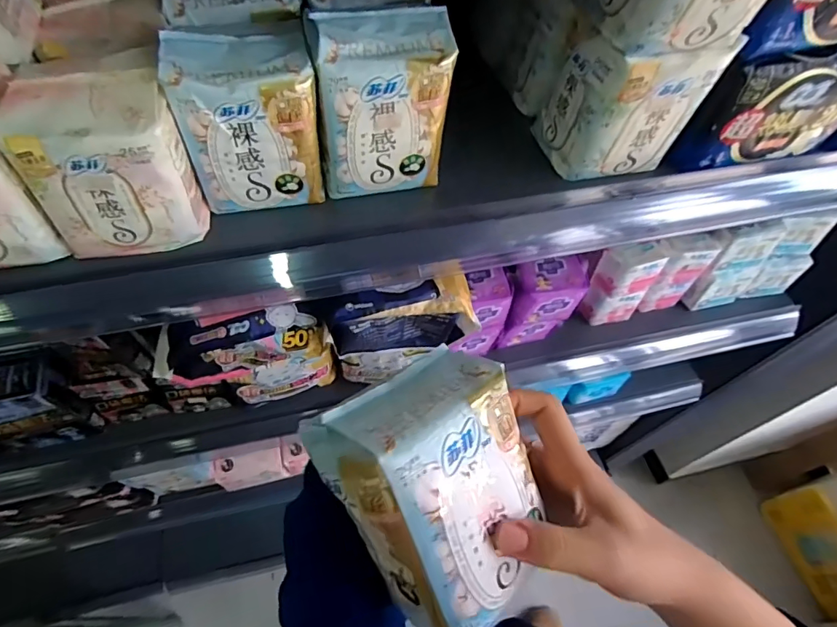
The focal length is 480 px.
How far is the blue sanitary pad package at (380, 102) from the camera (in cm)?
36.6
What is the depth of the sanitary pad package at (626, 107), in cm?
39.2
